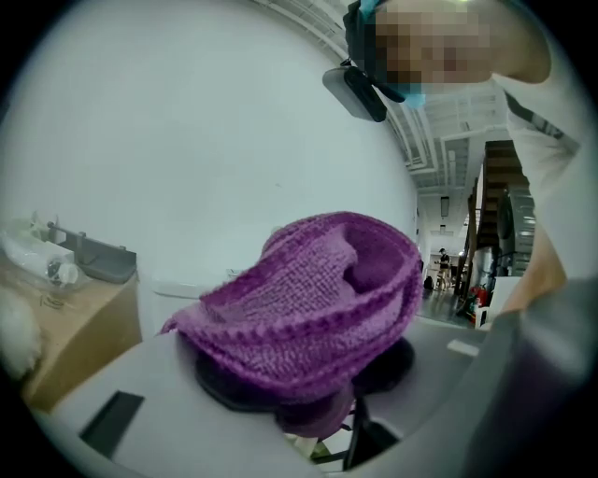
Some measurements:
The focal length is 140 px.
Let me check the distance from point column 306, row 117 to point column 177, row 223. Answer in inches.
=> 30.8
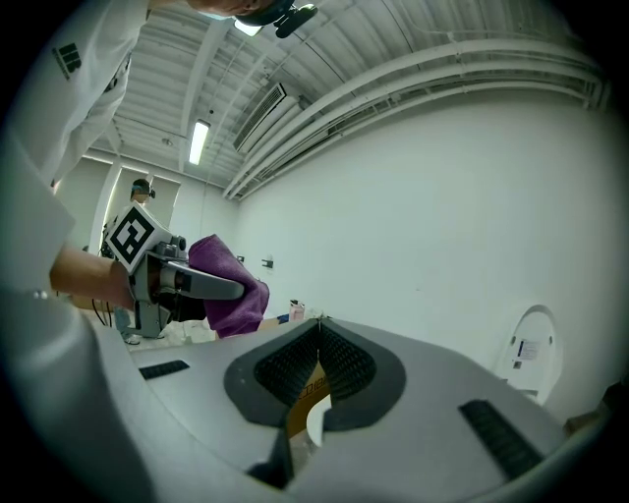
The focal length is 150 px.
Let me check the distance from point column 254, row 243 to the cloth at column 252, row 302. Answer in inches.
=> 102.8
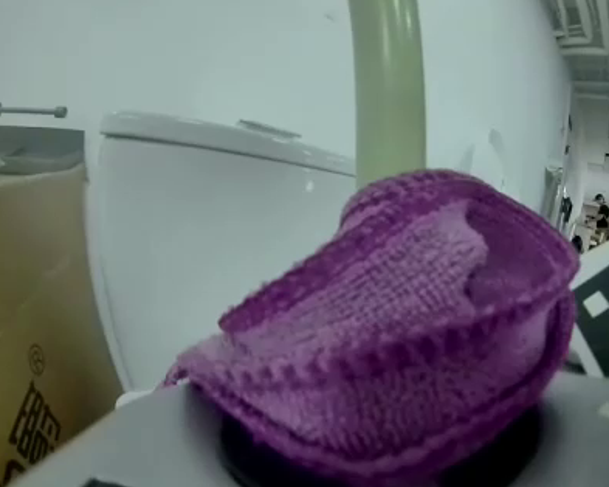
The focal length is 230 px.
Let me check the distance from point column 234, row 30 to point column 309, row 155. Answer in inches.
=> 13.9
